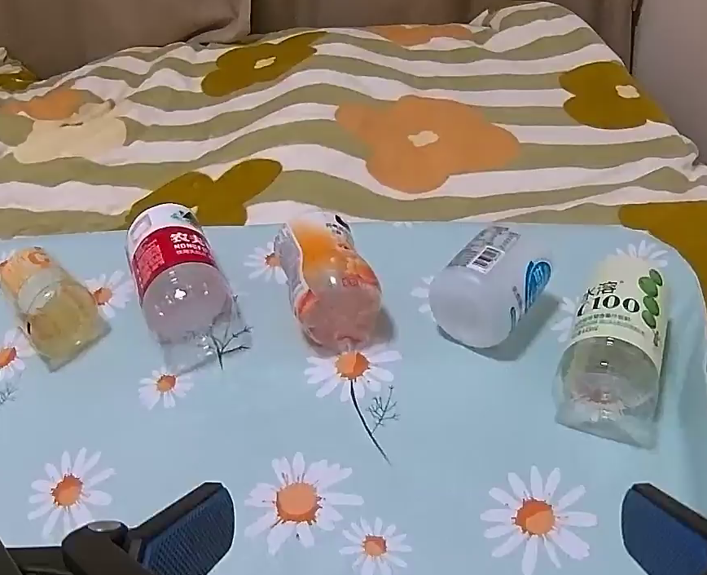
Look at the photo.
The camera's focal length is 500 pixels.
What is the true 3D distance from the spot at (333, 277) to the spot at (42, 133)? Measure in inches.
That's roughly 42.6 in.
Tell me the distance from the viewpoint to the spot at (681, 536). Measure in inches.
Roughly 3.4 in.
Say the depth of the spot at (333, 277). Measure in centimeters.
36.7 cm from the camera.
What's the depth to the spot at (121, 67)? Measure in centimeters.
That's 132.0 cm.
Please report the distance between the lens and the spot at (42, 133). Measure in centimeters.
The depth is 107.6 cm.
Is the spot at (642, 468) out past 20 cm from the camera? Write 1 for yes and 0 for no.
1
